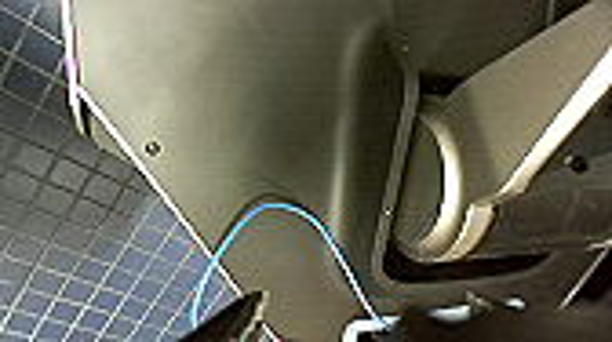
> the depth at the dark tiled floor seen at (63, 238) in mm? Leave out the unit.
566
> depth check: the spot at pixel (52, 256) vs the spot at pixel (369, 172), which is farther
spot at pixel (52, 256)
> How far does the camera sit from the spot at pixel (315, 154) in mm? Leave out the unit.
267
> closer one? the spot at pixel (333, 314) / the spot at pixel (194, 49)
spot at pixel (194, 49)
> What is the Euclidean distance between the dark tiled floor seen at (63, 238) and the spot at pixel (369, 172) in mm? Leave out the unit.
570
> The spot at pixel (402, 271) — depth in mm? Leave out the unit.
305
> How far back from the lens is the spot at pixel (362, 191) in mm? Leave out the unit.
268
